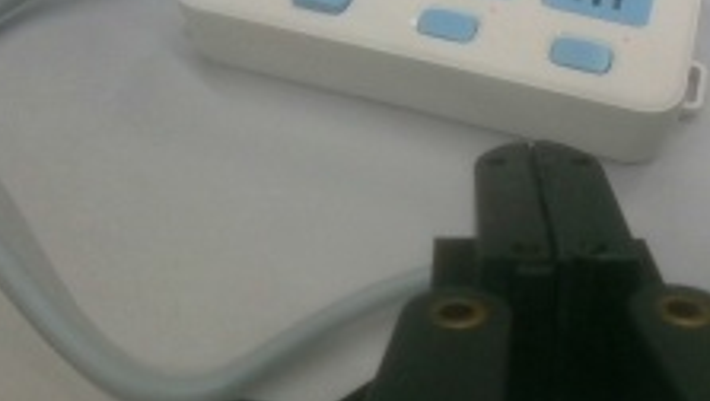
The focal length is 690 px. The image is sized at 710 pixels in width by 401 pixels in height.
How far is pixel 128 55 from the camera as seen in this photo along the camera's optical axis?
26.0 cm

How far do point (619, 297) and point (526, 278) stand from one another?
1.1cm

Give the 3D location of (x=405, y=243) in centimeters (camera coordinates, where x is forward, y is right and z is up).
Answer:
(20.7, 1.6, -1.3)

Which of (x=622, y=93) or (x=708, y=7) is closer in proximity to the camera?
(x=622, y=93)

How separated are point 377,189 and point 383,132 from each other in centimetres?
2.2

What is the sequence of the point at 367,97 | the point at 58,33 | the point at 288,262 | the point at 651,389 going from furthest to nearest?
1. the point at 58,33
2. the point at 367,97
3. the point at 288,262
4. the point at 651,389

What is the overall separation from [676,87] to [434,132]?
0.08 m

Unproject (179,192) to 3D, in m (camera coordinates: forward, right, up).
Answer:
(0.227, -0.053, 0.003)

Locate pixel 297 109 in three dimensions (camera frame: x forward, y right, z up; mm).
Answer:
(238, -18, 31)

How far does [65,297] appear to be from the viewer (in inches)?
8.43

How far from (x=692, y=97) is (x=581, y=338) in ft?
0.55

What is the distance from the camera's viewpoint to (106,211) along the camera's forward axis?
0.747ft

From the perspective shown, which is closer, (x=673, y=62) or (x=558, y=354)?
(x=558, y=354)

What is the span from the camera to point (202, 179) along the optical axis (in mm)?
229

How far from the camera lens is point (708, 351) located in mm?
62

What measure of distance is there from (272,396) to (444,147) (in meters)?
0.09

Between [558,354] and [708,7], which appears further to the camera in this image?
[708,7]

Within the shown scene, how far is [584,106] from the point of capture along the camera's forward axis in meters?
0.20

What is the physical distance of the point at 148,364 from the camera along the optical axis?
201mm

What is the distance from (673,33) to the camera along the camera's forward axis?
7.76 inches

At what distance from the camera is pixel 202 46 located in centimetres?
24.5

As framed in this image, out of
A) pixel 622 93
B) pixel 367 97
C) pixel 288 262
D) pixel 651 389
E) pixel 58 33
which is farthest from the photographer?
pixel 58 33
